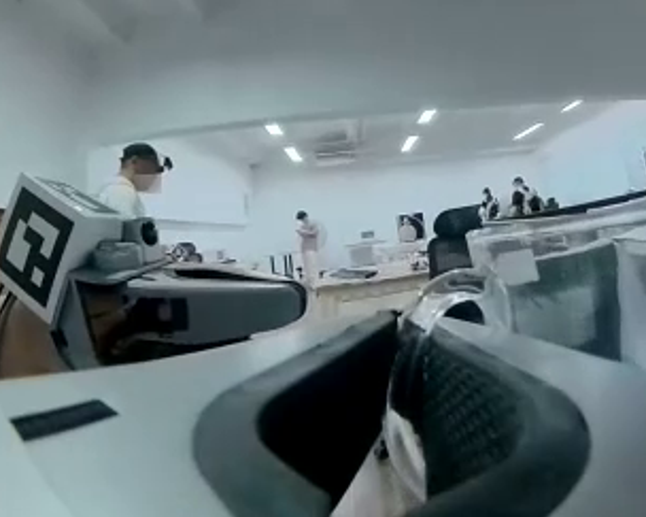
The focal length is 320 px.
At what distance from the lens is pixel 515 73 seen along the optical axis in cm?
230.5

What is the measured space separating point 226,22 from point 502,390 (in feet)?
11.409

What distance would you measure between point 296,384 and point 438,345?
0.043 m

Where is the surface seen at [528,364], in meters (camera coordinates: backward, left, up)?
(-0.070, -0.047, -0.029)

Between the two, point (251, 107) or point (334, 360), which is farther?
point (251, 107)

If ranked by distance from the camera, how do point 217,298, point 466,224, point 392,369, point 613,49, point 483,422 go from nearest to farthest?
point 483,422, point 392,369, point 217,298, point 466,224, point 613,49

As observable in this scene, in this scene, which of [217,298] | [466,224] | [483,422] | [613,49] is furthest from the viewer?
[613,49]

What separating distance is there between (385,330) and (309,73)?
2957 mm

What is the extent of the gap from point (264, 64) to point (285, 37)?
0.329 metres

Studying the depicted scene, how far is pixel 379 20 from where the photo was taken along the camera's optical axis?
7.769ft

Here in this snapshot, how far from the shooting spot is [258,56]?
2.590 meters

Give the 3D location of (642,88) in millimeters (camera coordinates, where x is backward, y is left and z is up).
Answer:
(-2076, -3536, 1664)

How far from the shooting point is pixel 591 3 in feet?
6.204

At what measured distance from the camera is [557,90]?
7.474 feet

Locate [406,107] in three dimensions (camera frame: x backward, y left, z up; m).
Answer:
(-2.546, -0.709, 1.313)

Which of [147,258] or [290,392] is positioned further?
[147,258]

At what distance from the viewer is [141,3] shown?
2.378m

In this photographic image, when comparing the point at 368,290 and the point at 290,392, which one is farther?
the point at 368,290

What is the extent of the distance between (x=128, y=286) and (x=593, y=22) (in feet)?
13.694

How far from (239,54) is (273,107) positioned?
0.634 metres

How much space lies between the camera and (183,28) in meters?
2.627

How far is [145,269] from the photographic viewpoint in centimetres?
20.8

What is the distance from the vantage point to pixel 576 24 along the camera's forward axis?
2.008 m
